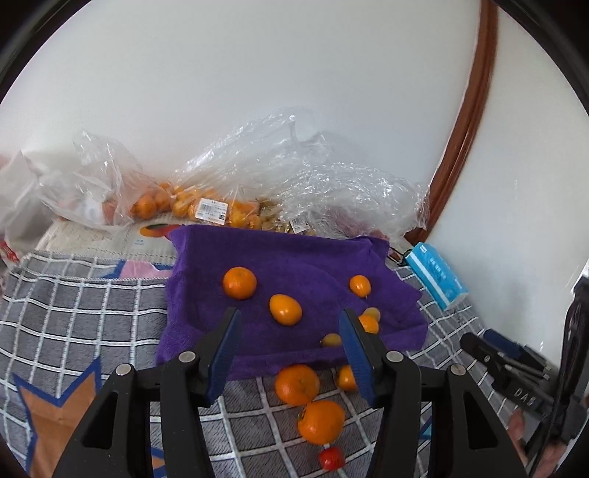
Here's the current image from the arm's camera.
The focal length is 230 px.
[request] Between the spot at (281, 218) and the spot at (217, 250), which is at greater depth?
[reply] The spot at (281, 218)
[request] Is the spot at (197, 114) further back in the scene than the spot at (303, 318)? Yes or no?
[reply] Yes
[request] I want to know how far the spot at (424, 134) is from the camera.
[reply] 497 millimetres
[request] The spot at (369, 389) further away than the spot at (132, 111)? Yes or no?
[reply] No
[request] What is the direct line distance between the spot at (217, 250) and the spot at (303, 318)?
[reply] 146 millimetres
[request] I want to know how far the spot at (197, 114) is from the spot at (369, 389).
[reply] 465 millimetres
